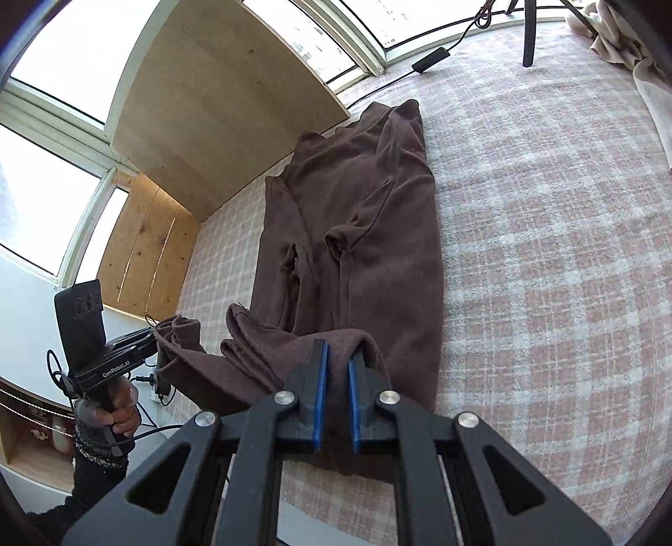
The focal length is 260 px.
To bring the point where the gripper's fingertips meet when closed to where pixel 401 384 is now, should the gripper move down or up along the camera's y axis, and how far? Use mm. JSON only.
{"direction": "down", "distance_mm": 32}

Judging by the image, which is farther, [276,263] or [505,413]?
[276,263]

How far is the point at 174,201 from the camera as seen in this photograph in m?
0.62

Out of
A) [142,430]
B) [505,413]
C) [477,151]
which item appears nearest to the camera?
[505,413]

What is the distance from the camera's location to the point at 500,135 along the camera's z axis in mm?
182

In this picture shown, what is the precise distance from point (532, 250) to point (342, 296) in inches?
6.19

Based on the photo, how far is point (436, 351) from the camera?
15.6 centimetres

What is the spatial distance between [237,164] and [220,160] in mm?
43

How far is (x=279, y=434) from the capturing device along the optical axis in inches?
2.52

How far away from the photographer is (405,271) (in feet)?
0.59

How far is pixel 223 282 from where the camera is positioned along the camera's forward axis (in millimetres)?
443

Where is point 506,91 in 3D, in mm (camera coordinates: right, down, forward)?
(194, -217, 185)

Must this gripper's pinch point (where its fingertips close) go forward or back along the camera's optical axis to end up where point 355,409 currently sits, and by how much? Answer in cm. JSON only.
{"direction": "back", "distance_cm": 5.4}

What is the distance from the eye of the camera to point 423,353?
0.16m

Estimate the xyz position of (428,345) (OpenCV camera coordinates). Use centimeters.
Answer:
(6.0, 4.3, 15.8)

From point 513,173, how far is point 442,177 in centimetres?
7.0

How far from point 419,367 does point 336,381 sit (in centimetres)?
7.6

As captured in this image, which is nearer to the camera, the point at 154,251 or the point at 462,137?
the point at 462,137

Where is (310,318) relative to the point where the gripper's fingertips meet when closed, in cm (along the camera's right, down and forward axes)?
(-2.7, -0.1, 11.5)

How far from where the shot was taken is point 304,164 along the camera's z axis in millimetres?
343

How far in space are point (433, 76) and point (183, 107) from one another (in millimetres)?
453

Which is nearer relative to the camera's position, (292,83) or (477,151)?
(477,151)

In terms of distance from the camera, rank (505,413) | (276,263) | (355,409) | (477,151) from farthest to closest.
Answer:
(276,263), (477,151), (505,413), (355,409)

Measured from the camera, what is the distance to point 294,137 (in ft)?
1.35

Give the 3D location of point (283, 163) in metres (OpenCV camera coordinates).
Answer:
(-0.102, -0.226, 0.453)

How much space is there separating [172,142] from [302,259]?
0.47 meters

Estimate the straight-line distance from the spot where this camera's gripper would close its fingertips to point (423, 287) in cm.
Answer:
8.0
